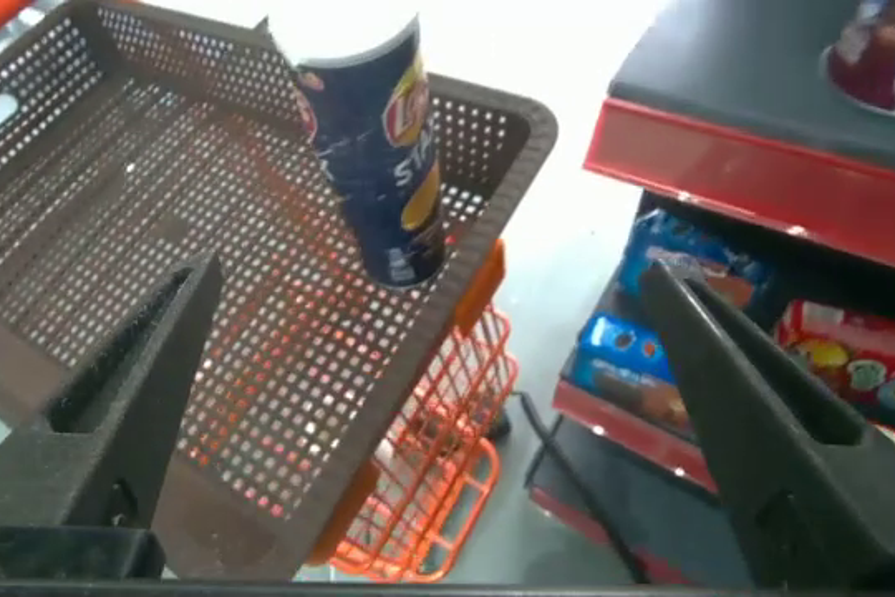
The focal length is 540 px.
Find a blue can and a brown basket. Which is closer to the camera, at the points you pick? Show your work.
Blue can: at (373, 150), depth ≈ 26.8 cm
Brown basket: at (25, 199), depth ≈ 50.1 cm
Depths: 26.8 < 50.1
Closer: blue can
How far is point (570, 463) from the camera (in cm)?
96.6
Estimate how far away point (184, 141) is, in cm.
51.2
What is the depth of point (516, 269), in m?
1.27
